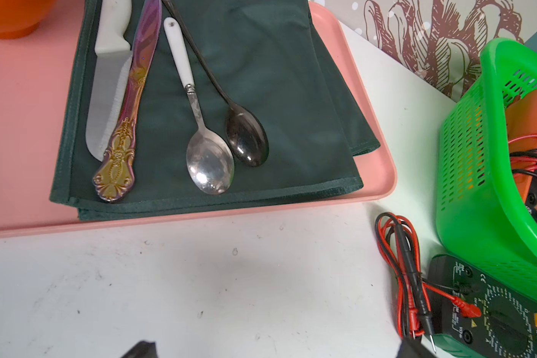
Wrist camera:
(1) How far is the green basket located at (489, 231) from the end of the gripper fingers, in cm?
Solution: The green basket located at (489, 231) is 21.7 centimetres away.
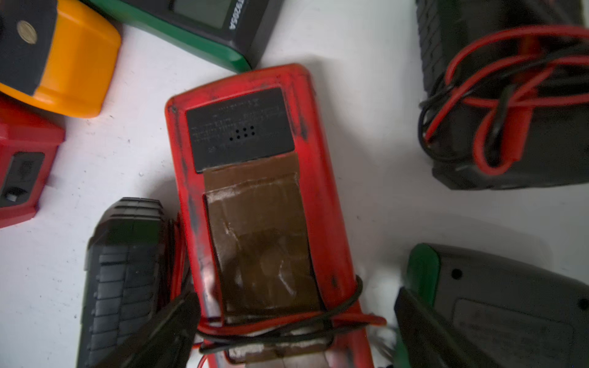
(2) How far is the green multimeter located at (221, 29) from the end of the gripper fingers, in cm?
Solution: The green multimeter located at (221, 29) is 13.9 centimetres away.
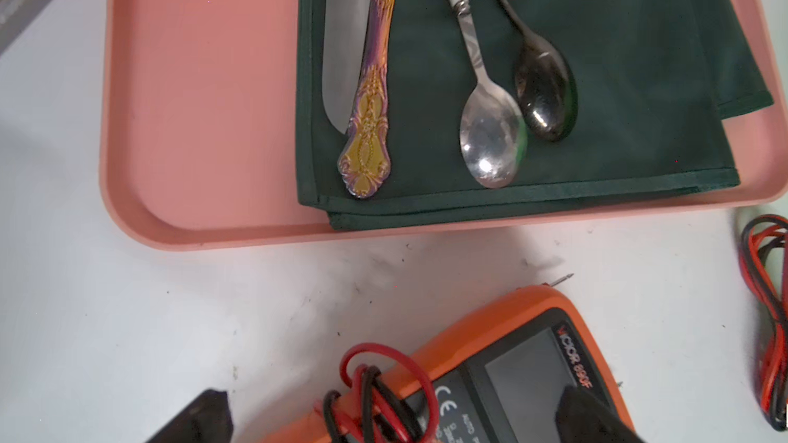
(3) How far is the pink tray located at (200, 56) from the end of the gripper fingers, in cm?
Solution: The pink tray located at (200, 56) is 17.9 centimetres away.
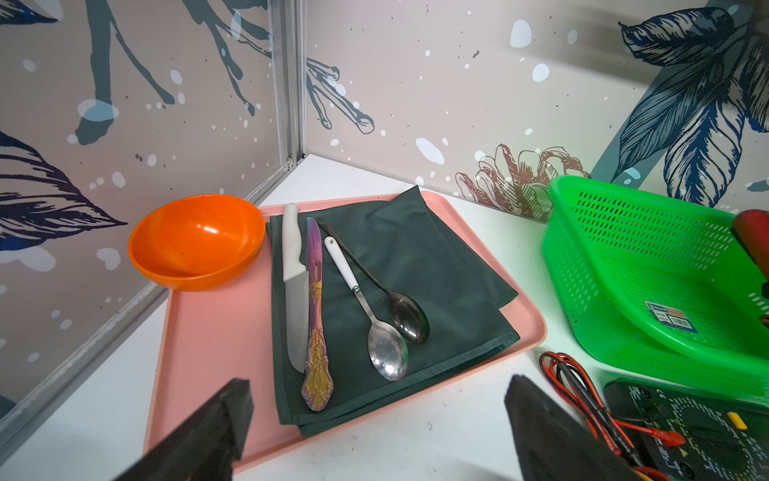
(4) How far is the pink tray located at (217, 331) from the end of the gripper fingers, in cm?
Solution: The pink tray located at (217, 331) is 21.9 centimetres away.
